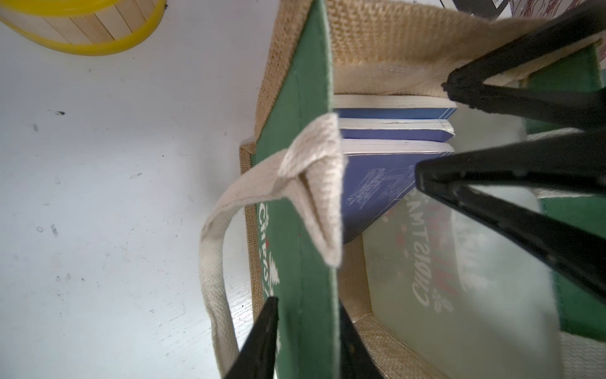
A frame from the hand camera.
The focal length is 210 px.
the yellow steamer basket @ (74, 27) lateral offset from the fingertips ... 20.1 cm to the left.
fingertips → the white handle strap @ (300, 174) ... 6.1 cm.
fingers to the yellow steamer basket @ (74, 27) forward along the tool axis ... 16.4 cm.
